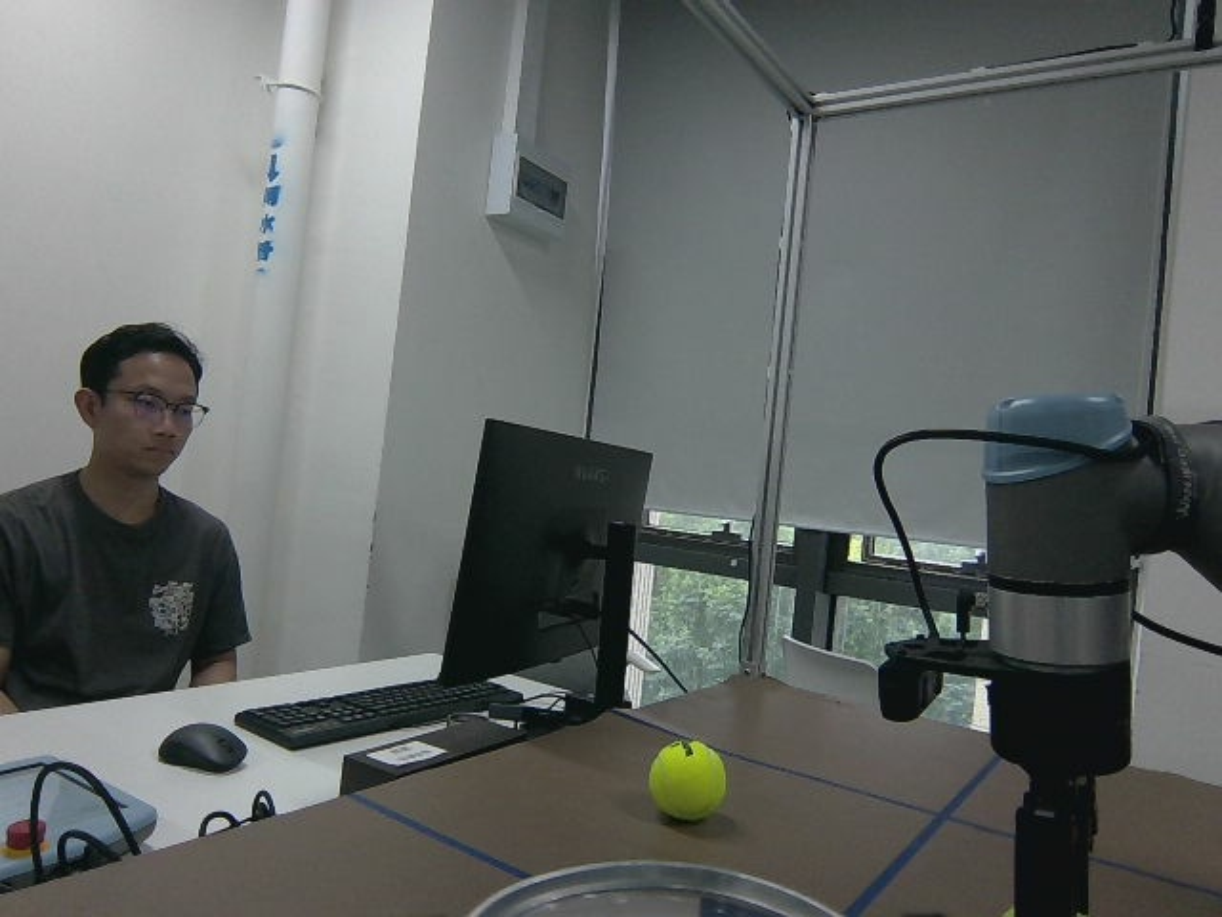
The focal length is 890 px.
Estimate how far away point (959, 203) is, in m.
2.512
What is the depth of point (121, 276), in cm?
232.8
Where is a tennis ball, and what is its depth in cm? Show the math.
Position in the image: (684, 772)
Edge pixels: (688, 740), (688, 820)
Size in the image = 820 - 740 = 80 px
Physical size ≈ 6.6 cm
Distance from the camera = focal length * physical size / size in the image = 890 * 6.6 / 80 = 73.4 cm
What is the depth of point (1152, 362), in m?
2.244
